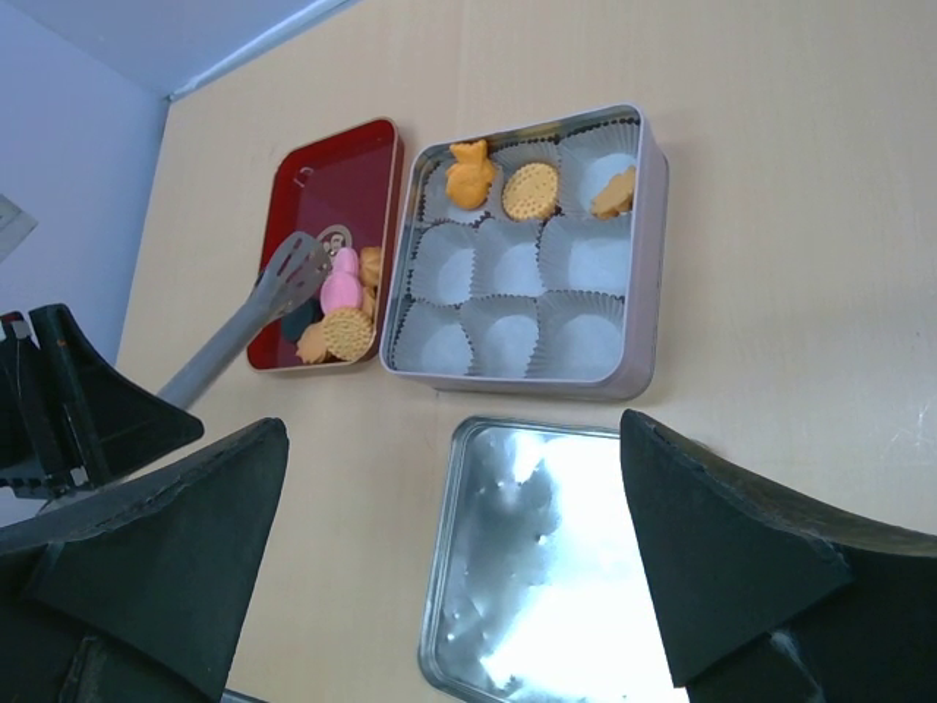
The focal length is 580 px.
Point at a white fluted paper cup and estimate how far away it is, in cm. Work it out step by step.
Position in the image: (583, 252)
Edge pixels: (585, 220), (585, 290)
Size in pixels = 290 − 220 = 70 px
Real size ≈ 4.8 cm
Distance = focal length × real size ÷ size in pixels = 580 × 4.8 ÷ 70 = 39.8 cm
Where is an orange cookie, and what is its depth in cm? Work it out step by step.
Position in the image: (529, 198)
Edge pixels: (530, 164), (530, 218)
Size in pixels = 218 − 164 = 54 px
Real size ≈ 4.1 cm
Distance = focal length × real size ÷ size in pixels = 580 × 4.1 ÷ 54 = 44.0 cm
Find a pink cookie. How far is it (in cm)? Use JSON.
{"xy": [343, 292], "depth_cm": 49.1}
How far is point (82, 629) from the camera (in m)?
0.072
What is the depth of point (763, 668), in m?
0.076
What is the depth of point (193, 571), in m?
0.100
